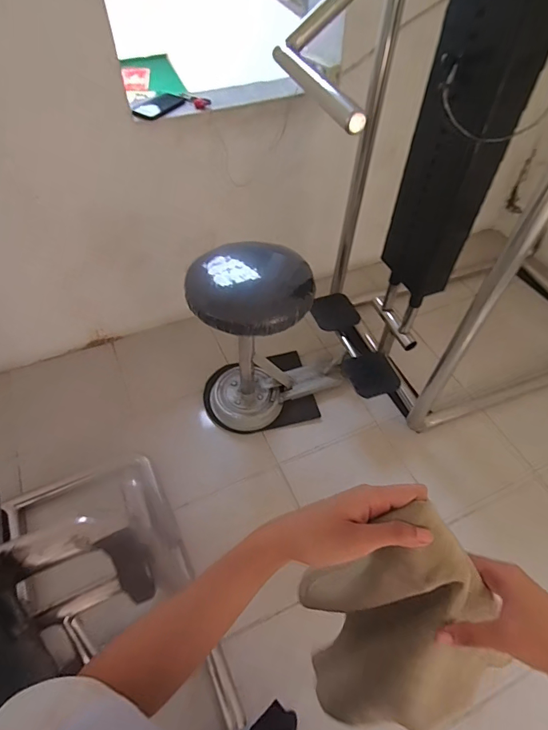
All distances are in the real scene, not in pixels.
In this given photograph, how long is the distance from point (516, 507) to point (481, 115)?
1.167 m

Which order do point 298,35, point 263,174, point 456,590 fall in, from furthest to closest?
point 263,174
point 298,35
point 456,590

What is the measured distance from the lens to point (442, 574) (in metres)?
0.299

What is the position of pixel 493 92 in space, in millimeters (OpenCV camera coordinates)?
(434, -536, 846)

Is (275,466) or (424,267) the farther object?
(275,466)

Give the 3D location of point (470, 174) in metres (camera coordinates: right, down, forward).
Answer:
(0.448, -0.435, 0.974)

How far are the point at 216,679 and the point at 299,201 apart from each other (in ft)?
5.203

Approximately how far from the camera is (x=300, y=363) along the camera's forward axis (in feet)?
5.452

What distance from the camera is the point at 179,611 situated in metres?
0.319

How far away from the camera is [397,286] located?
1.437 meters

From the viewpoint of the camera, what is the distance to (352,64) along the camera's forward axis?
1378 millimetres

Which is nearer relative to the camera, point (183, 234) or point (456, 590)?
point (456, 590)

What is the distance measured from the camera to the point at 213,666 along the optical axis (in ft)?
3.379

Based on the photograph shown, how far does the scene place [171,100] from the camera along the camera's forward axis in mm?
1293

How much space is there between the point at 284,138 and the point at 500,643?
4.962ft

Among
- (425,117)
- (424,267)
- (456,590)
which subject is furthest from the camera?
(424,267)

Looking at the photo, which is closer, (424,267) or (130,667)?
(130,667)

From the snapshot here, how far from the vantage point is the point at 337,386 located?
155.1cm

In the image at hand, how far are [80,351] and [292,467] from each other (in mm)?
958

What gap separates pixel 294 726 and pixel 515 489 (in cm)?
95.9

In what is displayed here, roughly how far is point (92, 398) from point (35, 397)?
0.603 feet

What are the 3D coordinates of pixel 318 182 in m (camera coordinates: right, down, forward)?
(0.172, -0.696, 1.632)

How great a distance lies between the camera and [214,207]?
63.59 inches
